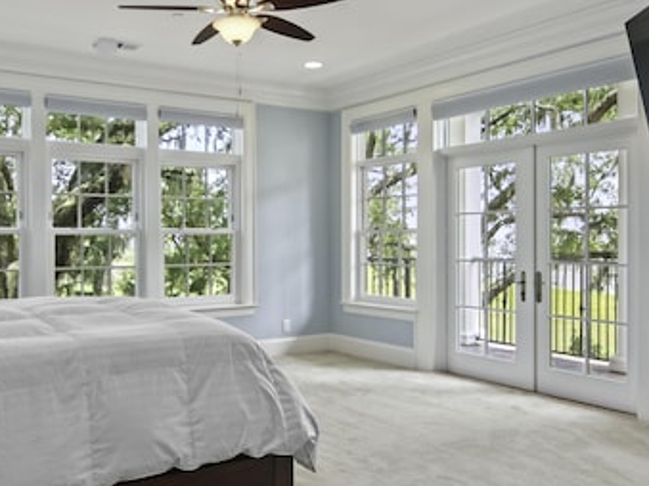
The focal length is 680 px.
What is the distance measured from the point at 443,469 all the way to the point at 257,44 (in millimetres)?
3352

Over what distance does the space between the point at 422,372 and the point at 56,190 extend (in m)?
3.37

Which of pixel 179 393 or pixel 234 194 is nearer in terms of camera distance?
pixel 179 393

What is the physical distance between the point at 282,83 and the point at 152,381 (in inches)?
179

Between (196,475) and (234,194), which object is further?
(234,194)

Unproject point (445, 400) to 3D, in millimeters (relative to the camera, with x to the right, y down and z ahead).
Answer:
(826, 1105, 4838)

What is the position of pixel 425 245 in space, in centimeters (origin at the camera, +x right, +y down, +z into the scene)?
(84, 3, 586)

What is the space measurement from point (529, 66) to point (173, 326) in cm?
356

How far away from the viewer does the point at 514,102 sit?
16.9ft

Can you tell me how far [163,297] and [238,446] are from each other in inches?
140

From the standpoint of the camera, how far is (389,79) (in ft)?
20.0

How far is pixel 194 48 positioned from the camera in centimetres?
521

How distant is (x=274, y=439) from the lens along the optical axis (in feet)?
8.36

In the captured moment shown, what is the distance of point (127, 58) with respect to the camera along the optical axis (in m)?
5.39

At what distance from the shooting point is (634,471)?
3.48 metres

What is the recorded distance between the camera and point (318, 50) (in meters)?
5.40

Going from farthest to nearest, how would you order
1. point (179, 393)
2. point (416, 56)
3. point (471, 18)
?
point (416, 56) > point (471, 18) > point (179, 393)

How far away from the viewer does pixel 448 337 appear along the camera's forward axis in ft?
19.2

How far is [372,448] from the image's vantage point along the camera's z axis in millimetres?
3732

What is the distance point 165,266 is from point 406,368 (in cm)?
228

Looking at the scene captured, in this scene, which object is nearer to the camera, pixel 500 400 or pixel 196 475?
pixel 196 475

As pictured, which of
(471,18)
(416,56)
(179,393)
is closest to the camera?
(179,393)

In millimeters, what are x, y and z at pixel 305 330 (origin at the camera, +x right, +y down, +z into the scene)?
(-204, 868, 6748)
